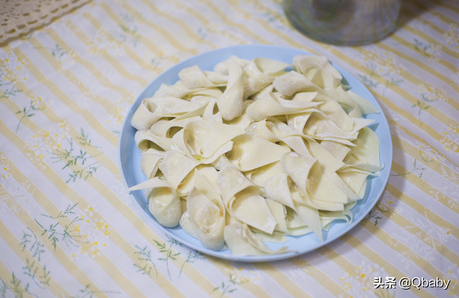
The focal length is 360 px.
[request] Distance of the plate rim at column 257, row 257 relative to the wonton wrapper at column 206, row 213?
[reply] 6 centimetres.
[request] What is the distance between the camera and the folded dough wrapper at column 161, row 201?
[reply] 35 centimetres.
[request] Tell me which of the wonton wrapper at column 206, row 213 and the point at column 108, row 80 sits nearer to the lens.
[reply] The wonton wrapper at column 206, row 213.
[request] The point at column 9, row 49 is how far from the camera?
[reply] 49 centimetres.
